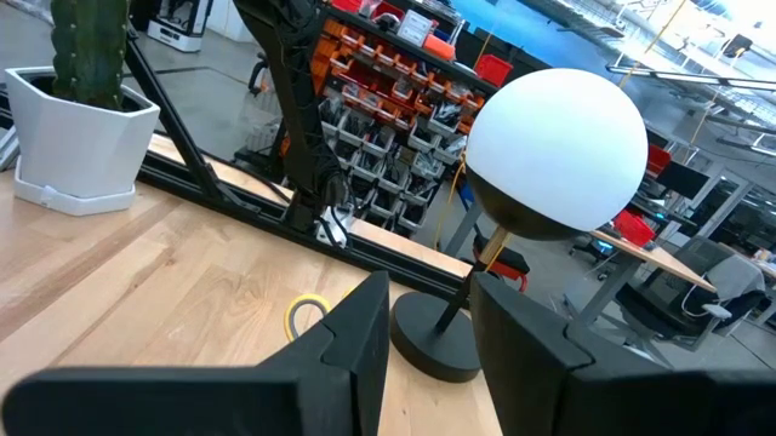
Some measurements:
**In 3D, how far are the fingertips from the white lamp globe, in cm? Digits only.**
34.2

